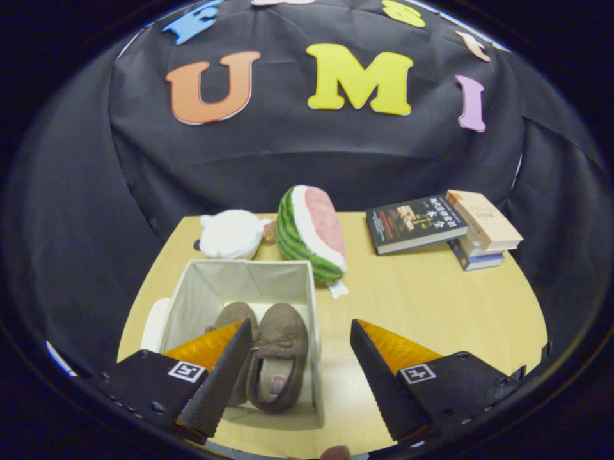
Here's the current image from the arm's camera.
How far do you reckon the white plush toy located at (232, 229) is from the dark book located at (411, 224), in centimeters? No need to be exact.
Just about 44 centimeters.

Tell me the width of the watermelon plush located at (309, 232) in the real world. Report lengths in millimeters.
The watermelon plush located at (309, 232): about 139 millimeters.

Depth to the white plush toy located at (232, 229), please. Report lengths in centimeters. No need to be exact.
The white plush toy located at (232, 229) sits about 43 centimeters away.

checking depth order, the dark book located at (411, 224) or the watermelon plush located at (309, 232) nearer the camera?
It looks like the watermelon plush is nearer.

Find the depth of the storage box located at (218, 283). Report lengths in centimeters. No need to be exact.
Close to 31 centimeters.

